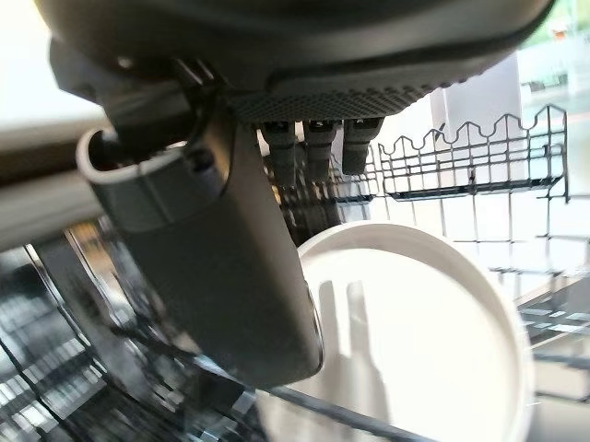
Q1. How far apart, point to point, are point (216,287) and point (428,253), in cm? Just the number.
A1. 18.4

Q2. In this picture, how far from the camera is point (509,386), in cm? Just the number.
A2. 16.0

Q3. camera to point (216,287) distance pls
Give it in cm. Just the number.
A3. 6.6

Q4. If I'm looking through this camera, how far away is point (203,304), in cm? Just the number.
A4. 7.0

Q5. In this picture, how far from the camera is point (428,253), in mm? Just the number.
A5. 207

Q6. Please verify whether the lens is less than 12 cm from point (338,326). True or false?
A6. false

